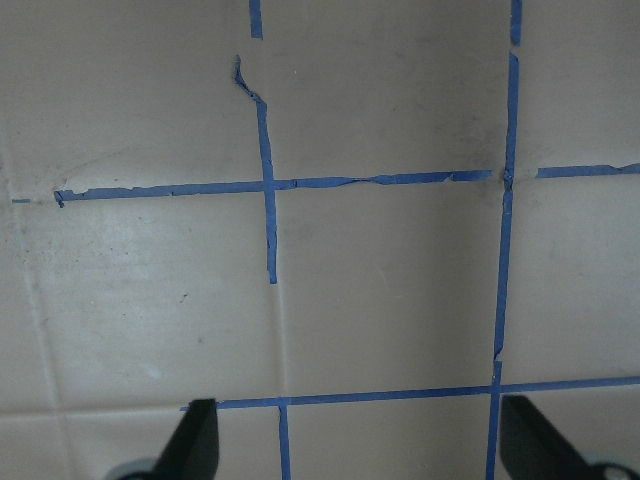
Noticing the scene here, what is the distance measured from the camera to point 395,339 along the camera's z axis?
49.4 centimetres

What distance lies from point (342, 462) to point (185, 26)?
48.4 centimetres

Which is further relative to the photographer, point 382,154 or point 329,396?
point 329,396

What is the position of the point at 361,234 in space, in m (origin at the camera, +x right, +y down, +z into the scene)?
(0.036, -0.002, 0.465)

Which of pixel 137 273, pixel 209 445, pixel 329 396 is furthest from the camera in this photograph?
pixel 329 396

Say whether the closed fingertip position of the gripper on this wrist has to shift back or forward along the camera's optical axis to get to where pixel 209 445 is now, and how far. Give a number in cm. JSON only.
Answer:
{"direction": "back", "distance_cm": 2.4}

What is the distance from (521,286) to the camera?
48.5 centimetres

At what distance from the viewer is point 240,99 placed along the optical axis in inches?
16.95

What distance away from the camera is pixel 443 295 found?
0.484 meters

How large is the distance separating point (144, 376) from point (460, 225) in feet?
1.209

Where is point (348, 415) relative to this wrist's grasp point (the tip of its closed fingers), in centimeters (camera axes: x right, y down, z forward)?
(1.4, 13.9, 35.5)

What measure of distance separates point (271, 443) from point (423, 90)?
41.0 centimetres

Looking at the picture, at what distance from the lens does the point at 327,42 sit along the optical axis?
0.421 m

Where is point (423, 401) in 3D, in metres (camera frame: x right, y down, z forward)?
(0.108, 0.183, 0.513)

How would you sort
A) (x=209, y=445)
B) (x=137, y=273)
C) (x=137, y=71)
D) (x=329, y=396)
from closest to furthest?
(x=209, y=445) → (x=137, y=71) → (x=137, y=273) → (x=329, y=396)

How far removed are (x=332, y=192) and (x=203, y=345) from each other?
21.1cm

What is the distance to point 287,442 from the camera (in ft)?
1.708

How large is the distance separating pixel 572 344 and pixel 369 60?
0.370 meters

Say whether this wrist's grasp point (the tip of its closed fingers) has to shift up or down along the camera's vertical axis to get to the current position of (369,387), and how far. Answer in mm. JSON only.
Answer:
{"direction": "down", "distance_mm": 105}

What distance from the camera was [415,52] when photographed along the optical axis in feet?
1.398

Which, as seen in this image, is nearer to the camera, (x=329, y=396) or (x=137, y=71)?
(x=137, y=71)

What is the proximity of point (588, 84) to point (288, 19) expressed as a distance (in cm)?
28.9

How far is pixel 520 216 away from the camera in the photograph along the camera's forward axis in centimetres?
46.7

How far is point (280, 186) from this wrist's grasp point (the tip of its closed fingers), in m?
0.316

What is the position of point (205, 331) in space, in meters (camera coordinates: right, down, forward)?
(-0.126, 0.099, 0.485)

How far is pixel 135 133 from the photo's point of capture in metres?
0.434
